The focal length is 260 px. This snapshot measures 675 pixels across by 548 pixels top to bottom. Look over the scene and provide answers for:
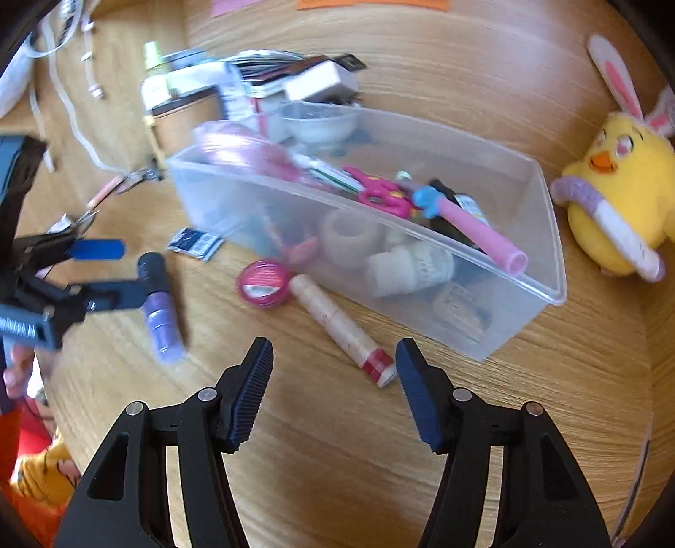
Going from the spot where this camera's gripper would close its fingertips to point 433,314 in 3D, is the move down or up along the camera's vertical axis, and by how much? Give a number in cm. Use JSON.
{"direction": "up", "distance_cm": 1.8}

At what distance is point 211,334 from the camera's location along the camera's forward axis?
15.2 centimetres

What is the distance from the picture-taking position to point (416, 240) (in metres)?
0.10

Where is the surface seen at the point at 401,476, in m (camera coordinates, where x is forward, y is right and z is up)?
(0.097, 0.033, -0.095)

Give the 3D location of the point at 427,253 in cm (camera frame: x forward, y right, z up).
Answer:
(9.9, 3.8, 1.1)

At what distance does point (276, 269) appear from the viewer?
168mm

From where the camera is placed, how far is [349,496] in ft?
0.30

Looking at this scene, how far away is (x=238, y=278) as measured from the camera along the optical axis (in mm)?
168

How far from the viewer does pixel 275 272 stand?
16.7 cm

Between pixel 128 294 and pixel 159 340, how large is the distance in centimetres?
3.5

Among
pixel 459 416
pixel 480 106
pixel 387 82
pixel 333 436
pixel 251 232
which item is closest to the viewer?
pixel 459 416

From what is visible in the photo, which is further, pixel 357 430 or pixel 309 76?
pixel 309 76

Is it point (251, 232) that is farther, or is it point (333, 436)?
point (251, 232)

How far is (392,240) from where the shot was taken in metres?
0.10

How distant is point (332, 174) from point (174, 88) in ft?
0.95

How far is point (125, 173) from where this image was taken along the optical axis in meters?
0.33

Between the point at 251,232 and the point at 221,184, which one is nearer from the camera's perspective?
the point at 221,184

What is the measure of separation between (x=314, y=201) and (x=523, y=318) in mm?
107

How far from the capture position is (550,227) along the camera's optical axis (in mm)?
98

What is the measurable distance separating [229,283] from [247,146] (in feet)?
0.32

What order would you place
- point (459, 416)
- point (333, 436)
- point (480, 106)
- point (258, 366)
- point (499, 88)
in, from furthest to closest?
point (480, 106) → point (499, 88) → point (333, 436) → point (258, 366) → point (459, 416)

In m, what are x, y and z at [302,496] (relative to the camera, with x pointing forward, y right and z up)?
(0.092, -0.014, -0.104)

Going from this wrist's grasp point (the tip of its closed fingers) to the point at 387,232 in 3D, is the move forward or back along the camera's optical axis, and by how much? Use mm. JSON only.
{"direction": "back", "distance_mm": 26}

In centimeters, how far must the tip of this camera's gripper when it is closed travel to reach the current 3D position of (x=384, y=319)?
4.3

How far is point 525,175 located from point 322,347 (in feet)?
0.69

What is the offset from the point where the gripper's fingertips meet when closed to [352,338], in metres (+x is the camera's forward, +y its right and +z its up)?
(0.007, 0.009, 0.005)

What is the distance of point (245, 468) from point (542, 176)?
0.26 meters
